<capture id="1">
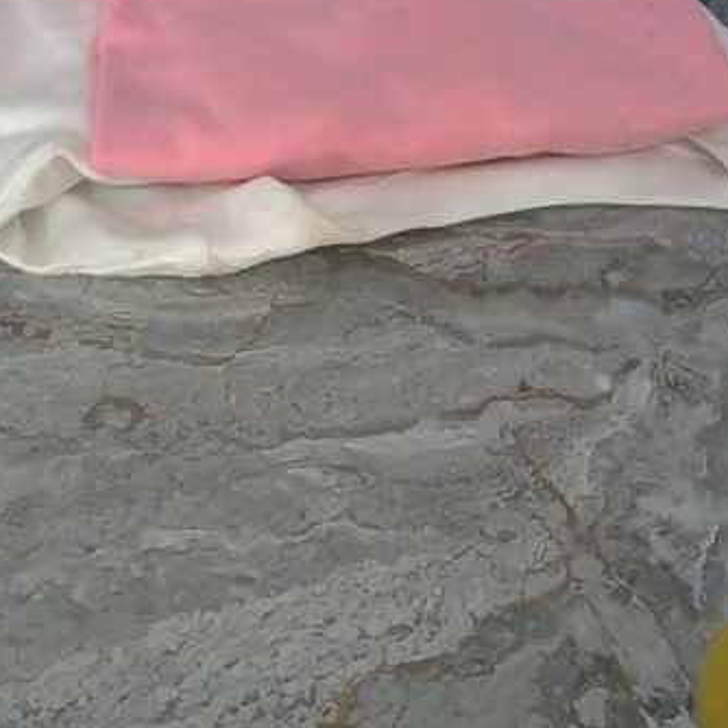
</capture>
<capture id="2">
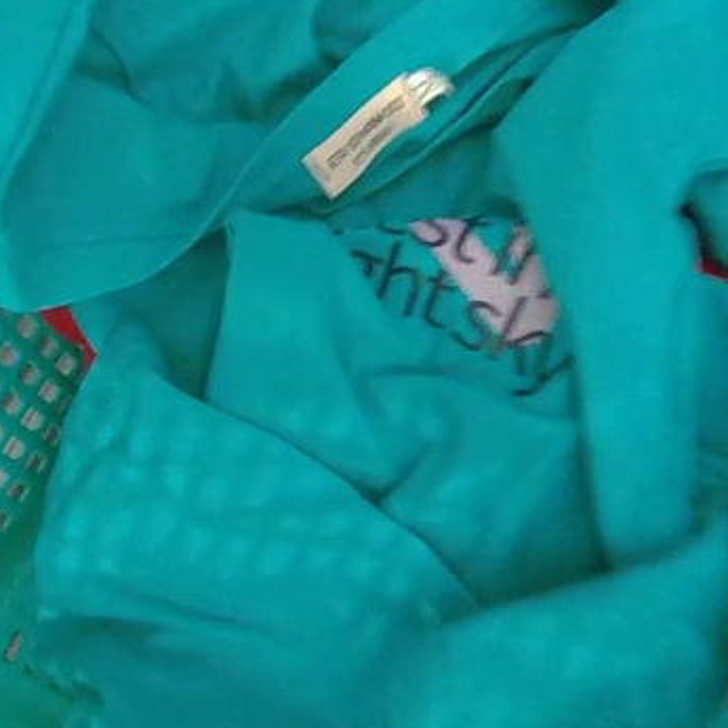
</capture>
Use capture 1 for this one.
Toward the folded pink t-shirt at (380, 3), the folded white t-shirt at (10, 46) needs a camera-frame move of 12.4 centimeters to the right, 1.2 centimeters up and 0.5 centimeters back.
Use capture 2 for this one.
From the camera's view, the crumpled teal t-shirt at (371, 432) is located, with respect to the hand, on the right.
